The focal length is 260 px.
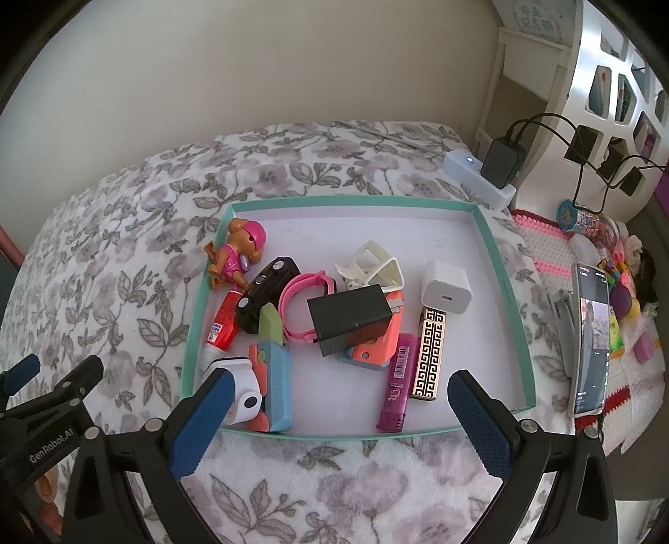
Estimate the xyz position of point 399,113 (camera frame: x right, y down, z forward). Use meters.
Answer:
(0.131, -0.390, 0.442)

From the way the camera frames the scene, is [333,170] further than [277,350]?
Yes

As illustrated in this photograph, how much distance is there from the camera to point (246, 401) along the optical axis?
151mm

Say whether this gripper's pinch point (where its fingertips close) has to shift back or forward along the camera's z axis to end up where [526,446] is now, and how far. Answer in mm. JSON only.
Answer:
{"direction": "back", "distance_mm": 78}

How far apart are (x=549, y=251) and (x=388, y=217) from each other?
0.26 meters

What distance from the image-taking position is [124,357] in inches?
8.30

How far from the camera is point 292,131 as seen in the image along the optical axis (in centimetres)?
40.9

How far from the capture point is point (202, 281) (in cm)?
21.8

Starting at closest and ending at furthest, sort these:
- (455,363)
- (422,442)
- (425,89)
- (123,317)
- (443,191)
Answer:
(422,442) → (455,363) → (123,317) → (443,191) → (425,89)

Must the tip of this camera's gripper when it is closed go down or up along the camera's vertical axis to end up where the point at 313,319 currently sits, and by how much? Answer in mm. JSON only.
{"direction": "up", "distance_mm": 21}

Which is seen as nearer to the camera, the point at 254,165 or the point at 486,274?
the point at 486,274

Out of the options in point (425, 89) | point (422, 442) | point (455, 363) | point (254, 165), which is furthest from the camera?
point (425, 89)

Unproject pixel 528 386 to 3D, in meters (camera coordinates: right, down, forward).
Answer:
(0.167, 0.081, 0.171)

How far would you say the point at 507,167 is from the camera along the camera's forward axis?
251mm

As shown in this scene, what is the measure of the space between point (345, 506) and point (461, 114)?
697mm

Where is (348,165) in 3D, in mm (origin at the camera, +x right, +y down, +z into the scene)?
(14, -183, 331)

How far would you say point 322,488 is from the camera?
16.0 cm

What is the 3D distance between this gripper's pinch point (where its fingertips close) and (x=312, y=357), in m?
0.09

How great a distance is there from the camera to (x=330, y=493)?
158mm

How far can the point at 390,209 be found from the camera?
279mm

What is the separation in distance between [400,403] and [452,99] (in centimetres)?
59.1

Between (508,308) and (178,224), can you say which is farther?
(178,224)

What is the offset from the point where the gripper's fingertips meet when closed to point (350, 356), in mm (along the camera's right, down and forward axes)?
(8, 10, 64)

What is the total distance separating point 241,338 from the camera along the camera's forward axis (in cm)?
22.1

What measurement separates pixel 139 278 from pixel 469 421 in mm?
363

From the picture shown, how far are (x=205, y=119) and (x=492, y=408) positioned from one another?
64.8cm

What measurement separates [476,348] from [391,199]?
7.05 inches
